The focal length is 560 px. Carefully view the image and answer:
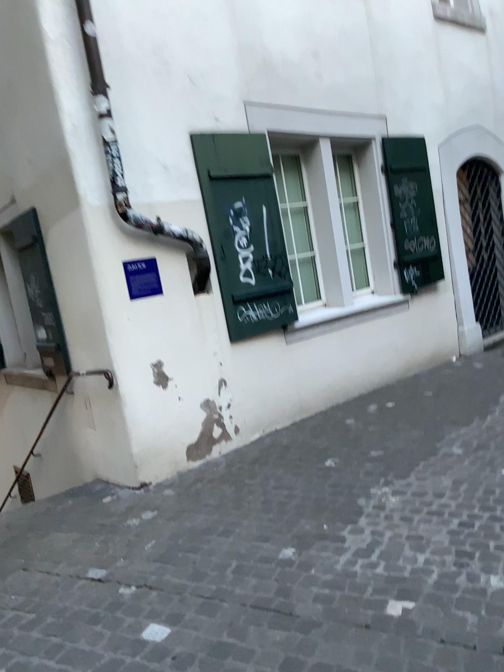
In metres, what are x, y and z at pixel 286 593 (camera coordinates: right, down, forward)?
(0.15, 1.12, 2.36)

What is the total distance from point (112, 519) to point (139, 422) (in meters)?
0.73

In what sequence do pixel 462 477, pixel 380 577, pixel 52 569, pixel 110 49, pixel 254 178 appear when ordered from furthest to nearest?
pixel 254 178, pixel 110 49, pixel 462 477, pixel 52 569, pixel 380 577

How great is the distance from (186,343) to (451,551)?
2407mm

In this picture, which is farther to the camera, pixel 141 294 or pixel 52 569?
pixel 141 294

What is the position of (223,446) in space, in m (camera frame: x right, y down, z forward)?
(-0.22, 0.94, 4.47)

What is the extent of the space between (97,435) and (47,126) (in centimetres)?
230

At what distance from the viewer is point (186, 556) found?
2801 millimetres

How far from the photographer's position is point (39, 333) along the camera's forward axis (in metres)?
4.62

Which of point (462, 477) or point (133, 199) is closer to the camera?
point (462, 477)

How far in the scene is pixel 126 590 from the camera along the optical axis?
256 cm

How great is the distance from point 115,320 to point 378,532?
86.9 inches

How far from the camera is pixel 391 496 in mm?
3182

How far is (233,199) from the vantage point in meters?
4.61

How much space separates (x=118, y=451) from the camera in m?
4.27

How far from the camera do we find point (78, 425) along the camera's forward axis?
4.43 meters

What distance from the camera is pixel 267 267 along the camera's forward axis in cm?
480

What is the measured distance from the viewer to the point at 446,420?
430cm

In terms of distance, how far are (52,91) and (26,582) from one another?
3015 millimetres

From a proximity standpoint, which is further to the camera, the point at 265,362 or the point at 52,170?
the point at 265,362

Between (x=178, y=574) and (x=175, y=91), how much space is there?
11.2ft

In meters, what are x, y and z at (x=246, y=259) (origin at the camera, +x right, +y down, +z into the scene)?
(-0.03, -0.57, 4.67)

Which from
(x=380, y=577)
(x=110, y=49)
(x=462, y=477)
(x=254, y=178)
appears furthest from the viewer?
(x=254, y=178)
